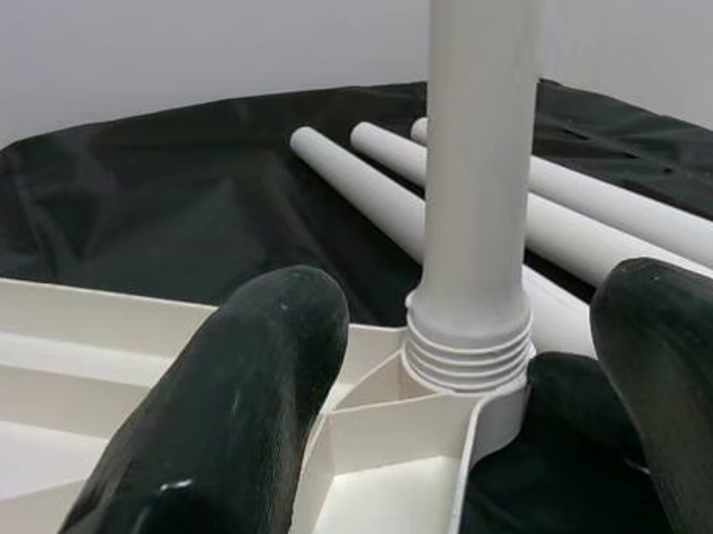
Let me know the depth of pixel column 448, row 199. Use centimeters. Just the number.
23.4
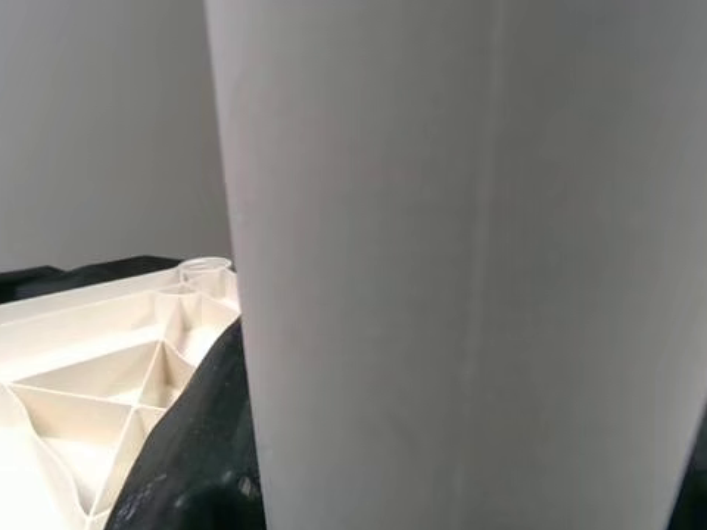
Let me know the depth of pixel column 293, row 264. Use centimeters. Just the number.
5.6
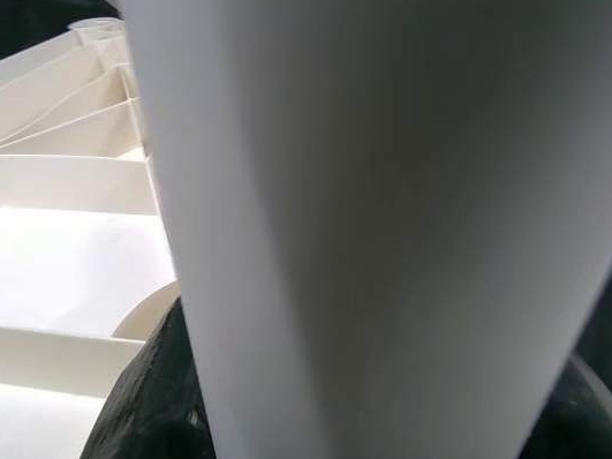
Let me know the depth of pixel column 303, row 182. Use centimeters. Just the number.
5.5
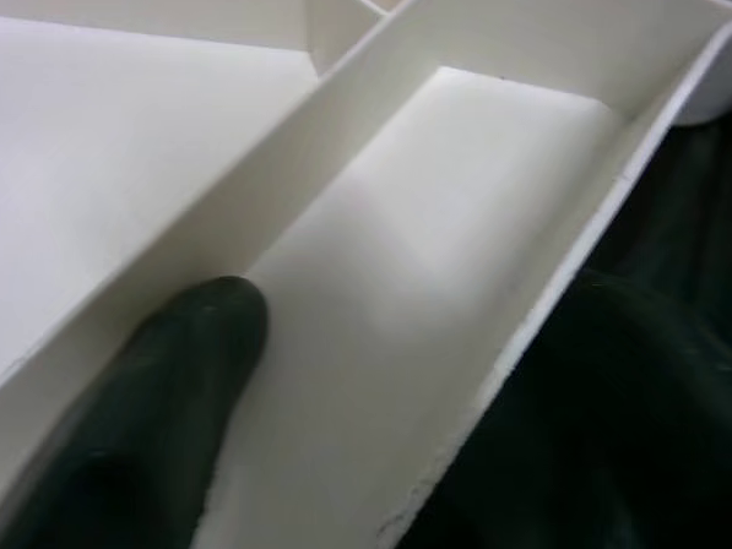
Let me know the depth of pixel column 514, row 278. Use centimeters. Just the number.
10.5
